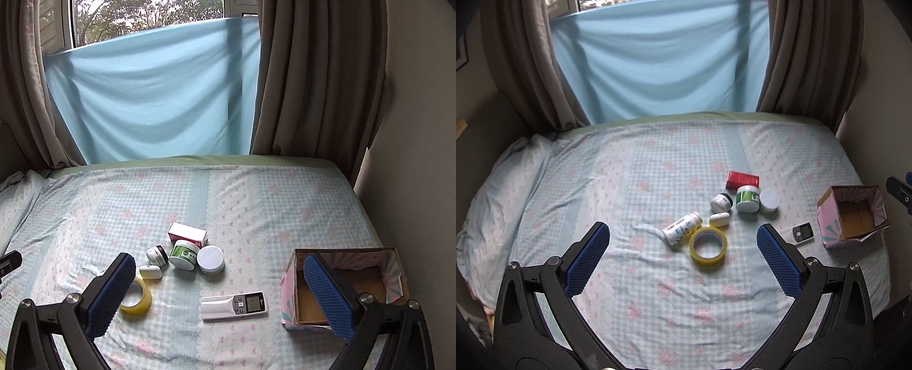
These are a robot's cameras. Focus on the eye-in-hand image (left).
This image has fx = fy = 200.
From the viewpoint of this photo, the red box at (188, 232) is 53.6 centimetres away.
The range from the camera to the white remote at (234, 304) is 40.4 centimetres.
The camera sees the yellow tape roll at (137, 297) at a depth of 42.0 centimetres.
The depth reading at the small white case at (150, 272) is 45.1 centimetres.
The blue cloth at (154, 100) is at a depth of 92.1 centimetres.
